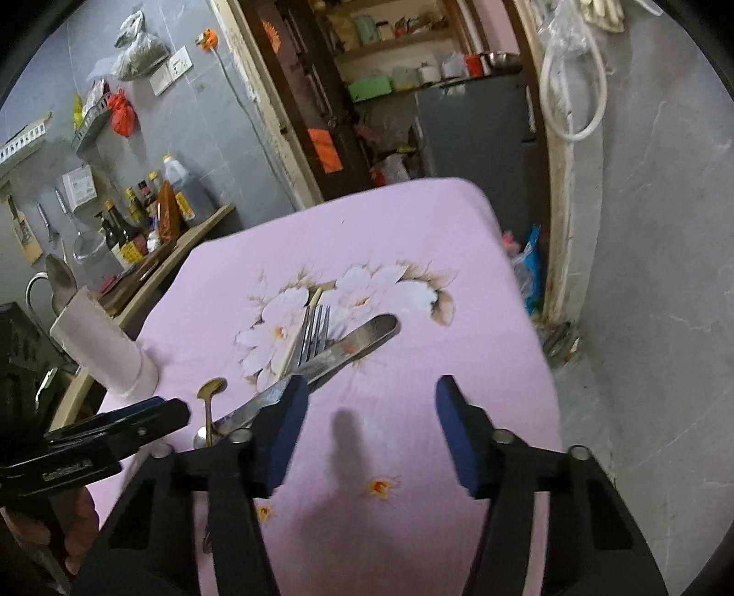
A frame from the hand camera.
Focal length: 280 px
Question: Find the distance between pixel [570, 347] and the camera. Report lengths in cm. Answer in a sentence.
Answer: Its depth is about 81.6 centimeters.

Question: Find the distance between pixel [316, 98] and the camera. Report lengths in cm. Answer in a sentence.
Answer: Its depth is about 112.5 centimeters.

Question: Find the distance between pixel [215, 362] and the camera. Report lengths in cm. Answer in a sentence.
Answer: Its depth is about 21.7 centimeters.

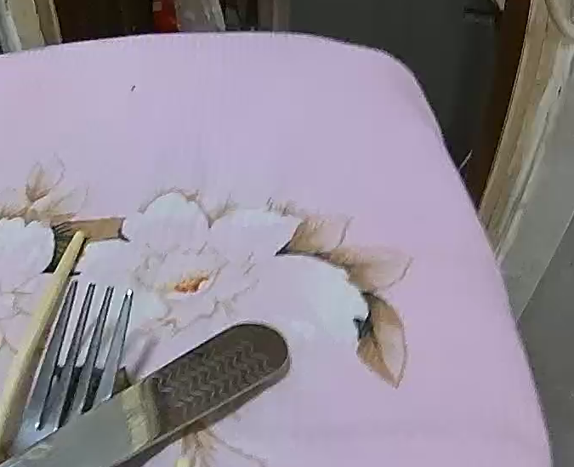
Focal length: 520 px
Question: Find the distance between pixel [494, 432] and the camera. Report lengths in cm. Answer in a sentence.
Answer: Its depth is about 13.6 centimeters.

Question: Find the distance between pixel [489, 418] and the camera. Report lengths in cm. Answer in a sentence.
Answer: Its depth is about 13.9 centimeters.

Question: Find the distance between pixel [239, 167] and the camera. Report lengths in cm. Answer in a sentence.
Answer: Its depth is about 21.8 centimeters.

